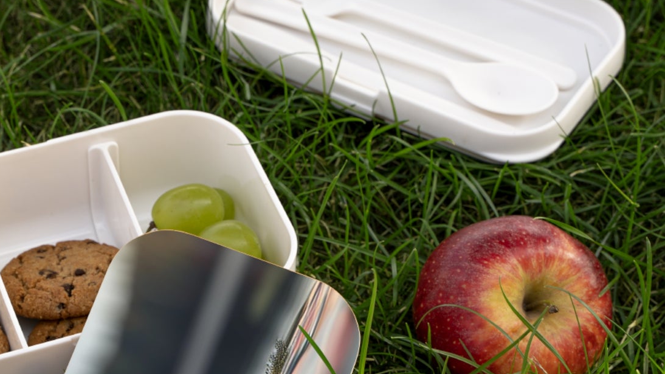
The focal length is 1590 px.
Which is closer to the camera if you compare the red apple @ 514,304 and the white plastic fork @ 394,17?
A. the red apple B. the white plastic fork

A

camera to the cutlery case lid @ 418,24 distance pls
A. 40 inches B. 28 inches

B

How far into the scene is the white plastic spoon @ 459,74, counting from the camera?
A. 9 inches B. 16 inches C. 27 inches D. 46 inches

C

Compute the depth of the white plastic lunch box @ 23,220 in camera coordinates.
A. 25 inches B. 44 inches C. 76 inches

A

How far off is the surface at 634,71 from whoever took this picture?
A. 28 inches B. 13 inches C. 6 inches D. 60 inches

A

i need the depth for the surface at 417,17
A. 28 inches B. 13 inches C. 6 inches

A

